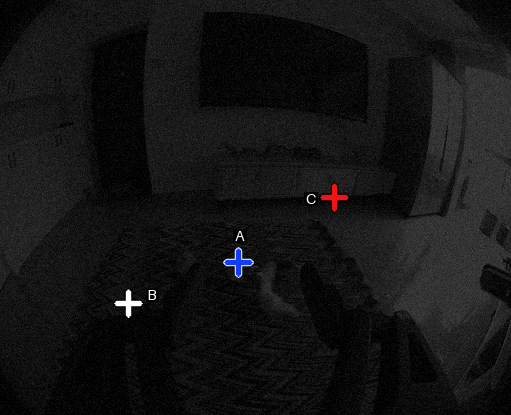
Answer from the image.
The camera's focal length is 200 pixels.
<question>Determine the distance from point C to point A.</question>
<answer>172.3 cm.</answer>
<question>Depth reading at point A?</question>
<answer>39.3 cm.</answer>
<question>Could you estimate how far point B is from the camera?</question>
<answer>27.5 cm.</answer>
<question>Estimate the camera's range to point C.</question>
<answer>186.2 cm.</answer>
